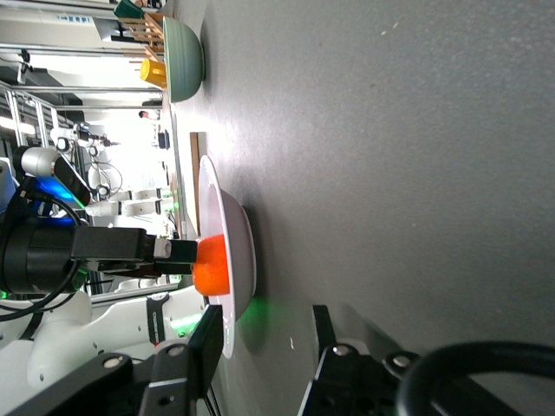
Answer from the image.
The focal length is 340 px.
Input: Could you estimate how far the point at (x=460, y=14) is from the camera?
Output: Maybe 3.8 in.
Input: depth check: the orange near (x=211, y=264) vs the point at (x=428, y=103), which is farther
Output: The farther one is the orange near (x=211, y=264).
Input: Along the viewing direction, how far away is the point at (x=456, y=190)?
Output: 4.0 in.
Input: Can you see whether the point at (x=328, y=327) or the point at (x=68, y=351) is farther from the camera?
Output: The point at (x=68, y=351) is further away.
